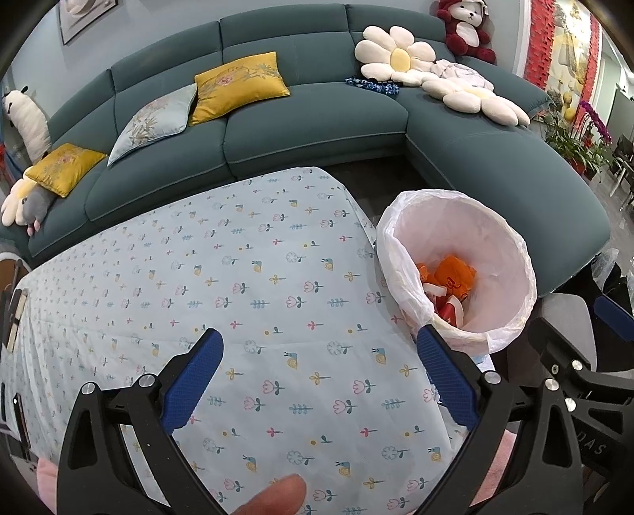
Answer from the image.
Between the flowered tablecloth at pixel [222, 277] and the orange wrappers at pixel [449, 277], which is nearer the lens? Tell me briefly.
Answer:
Going with the flowered tablecloth.
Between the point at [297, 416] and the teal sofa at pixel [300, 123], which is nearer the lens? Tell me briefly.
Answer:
Going with the point at [297, 416].
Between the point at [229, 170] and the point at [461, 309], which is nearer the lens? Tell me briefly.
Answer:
Going with the point at [461, 309].
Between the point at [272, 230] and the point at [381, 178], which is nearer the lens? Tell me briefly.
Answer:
Going with the point at [272, 230].
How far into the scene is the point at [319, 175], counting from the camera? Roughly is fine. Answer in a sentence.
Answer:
That's 45 centimeters.
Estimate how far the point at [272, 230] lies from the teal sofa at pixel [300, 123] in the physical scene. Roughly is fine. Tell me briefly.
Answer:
Looks like 56 centimeters.
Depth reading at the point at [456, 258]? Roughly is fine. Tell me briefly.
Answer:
Around 41 centimeters.
